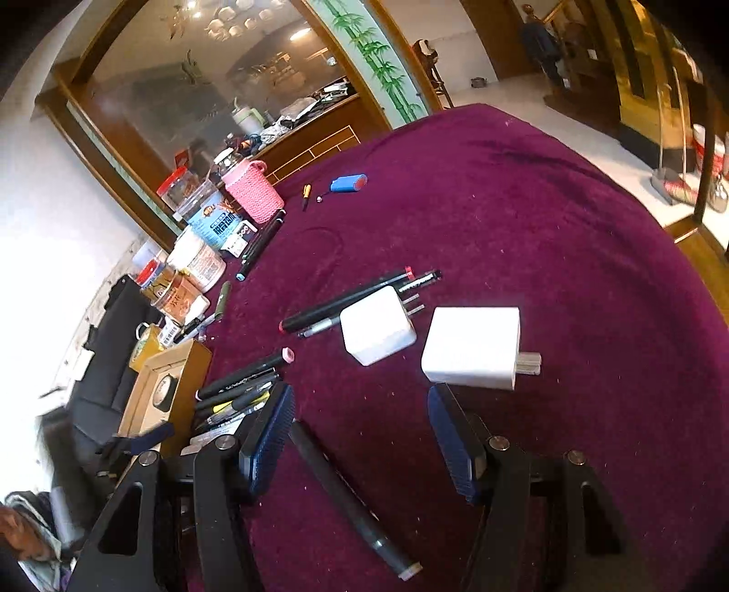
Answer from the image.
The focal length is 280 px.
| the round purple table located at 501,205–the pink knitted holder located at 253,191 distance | 0.46 meters. |
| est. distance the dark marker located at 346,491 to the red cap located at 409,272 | 0.18 meters. |
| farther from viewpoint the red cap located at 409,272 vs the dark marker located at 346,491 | The red cap. |
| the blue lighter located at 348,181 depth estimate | 0.43 meters. |
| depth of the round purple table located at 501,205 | 0.25 meters. |
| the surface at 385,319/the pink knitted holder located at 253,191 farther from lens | The pink knitted holder located at 253,191. |
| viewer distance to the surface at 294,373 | 0.25 meters. |
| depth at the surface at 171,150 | 1.15 meters. |
